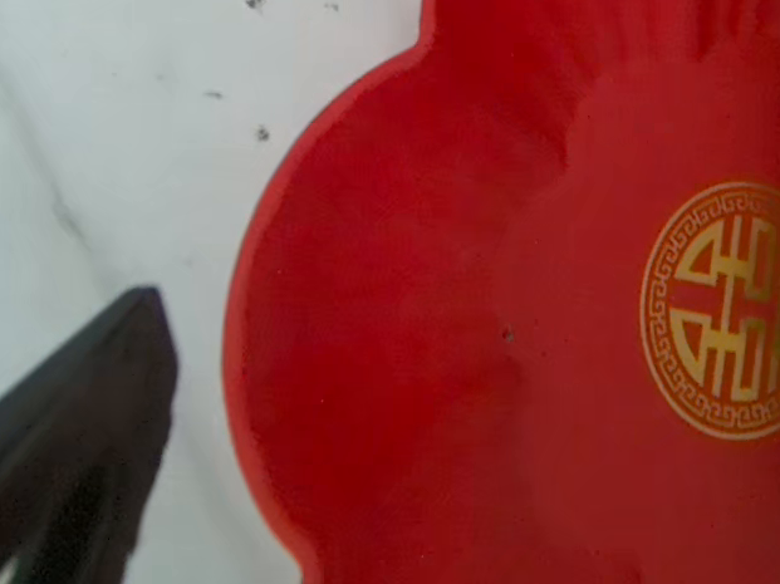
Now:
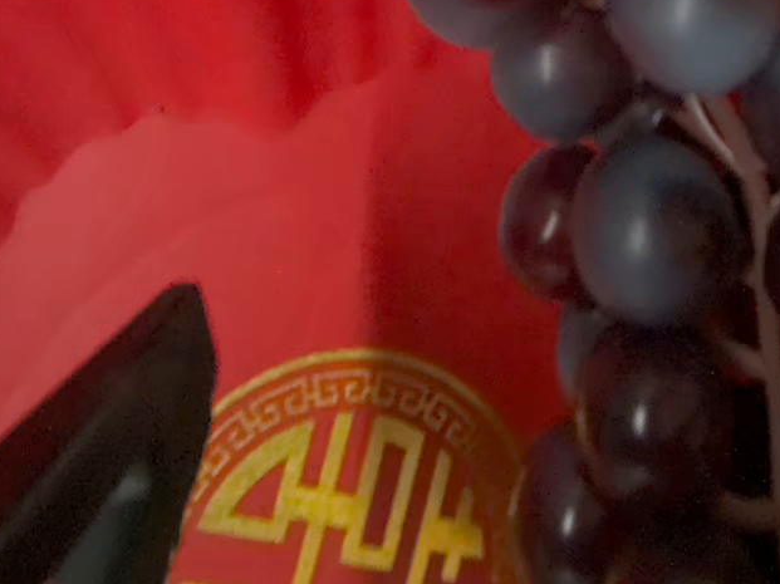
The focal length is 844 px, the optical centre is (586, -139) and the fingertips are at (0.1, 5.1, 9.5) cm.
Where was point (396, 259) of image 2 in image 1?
[747, 132]
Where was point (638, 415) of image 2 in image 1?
out of view
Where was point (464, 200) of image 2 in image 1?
[775, 100]
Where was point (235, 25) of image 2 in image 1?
[683, 6]
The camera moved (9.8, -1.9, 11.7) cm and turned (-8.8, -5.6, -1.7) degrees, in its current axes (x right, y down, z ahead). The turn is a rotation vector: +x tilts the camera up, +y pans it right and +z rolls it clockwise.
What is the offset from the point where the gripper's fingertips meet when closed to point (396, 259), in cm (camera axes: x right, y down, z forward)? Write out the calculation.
Match in image 1: (747, 132)
Lens distortion: small
Corrected for the turn = (747, 132) rotated by (8.8, 5.6, 1.7) degrees = (821, 5)
Parallax in x = 821 − 396 = 425 px
Pixels from centre = 821 − 586 = 235 px
Depth = (focal length × move right − pixels from centre × move ahead) ÷ parallax = (844 × 9.8 − 235 × 11.7) ÷ 425 = (8271.2 − 2749.5) ÷ 425 = 5521.7 ÷ 425 = 13.0 cm
Right of the camera ≈ -2.9 cm
Down from the camera ≈ 5.7 cm
From the fingertips = (right, down, depth) − fingertips = (-2.9, 5.7, 13.0) − (0.1, 5.1, 9.5) = (-3.0, 0.6, 3.5) cm
Between the fingers? no
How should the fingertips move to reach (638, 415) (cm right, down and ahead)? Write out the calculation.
Match in image 1: out of view, so can't triangulate
Estimated depth ≈ 9.0 cm
Right of the camera ≈ 0.6 cm
Down from the camera ≈ 5.5 cm
From the fingertips = (right, down, depth) − fingertips = (0.6, 5.5, 9.0) − (0.1, 5.1, 9.5) = (0.5, 0.4, -0.5) cm
Between the fingers? yes
